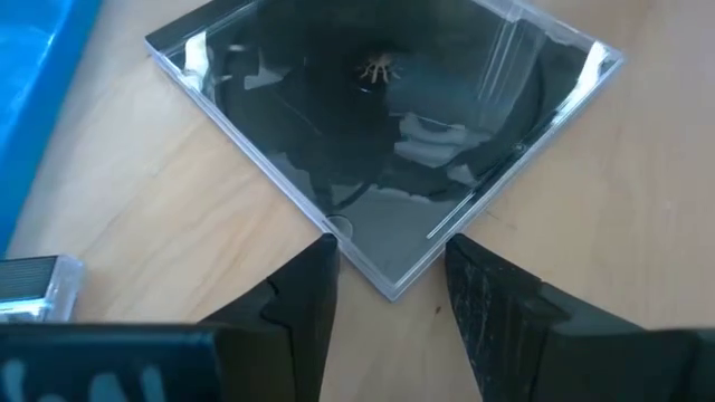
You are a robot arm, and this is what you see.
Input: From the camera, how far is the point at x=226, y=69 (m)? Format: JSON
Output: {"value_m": 0.146}
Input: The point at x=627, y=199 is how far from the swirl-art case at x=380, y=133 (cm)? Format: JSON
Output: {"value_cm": 8.7}
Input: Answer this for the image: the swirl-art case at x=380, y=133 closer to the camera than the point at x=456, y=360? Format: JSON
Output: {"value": false}
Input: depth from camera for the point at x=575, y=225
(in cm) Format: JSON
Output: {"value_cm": 11.7}
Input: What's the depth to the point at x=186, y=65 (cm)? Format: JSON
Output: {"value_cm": 14.6}
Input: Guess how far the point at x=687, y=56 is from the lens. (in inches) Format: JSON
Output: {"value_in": 5.2}
